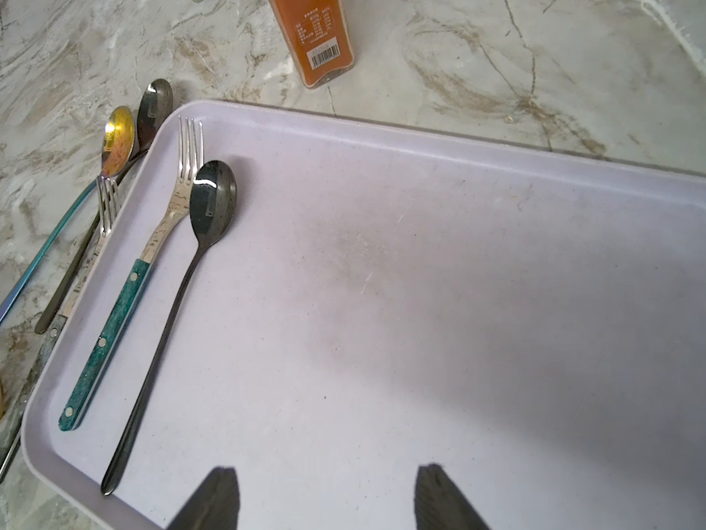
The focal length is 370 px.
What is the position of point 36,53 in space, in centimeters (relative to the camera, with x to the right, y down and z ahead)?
(-33.9, -21.0, 37.8)

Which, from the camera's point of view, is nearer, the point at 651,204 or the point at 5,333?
the point at 651,204

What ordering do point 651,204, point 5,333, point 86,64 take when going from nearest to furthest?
1. point 651,204
2. point 5,333
3. point 86,64

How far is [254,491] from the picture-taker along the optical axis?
0.662 feet

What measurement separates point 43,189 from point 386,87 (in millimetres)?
307

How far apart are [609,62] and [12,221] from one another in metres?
0.47

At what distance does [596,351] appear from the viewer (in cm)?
19.2

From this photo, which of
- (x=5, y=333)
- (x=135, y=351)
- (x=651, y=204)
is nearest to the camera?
(x=651, y=204)

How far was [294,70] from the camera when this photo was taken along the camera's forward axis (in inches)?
11.58

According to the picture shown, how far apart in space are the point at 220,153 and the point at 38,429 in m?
0.22

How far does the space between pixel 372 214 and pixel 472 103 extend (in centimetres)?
9.7

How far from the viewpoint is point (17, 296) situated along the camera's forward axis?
0.28 metres

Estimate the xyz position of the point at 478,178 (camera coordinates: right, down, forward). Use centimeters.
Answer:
(7.5, -4.8, 23.2)

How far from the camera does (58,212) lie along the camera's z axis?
0.989 ft

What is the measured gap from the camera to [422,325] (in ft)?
0.69

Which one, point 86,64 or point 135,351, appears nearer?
point 135,351

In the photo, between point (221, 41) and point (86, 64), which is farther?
point (86, 64)

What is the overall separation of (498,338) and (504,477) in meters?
0.06

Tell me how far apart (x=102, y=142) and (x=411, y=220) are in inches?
11.08

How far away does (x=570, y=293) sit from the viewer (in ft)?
0.67

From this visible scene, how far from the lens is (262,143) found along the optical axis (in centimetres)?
27.4

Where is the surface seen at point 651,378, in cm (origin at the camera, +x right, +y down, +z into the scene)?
(14.0, 5.0, 18.5)

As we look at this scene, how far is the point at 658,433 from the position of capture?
177 mm
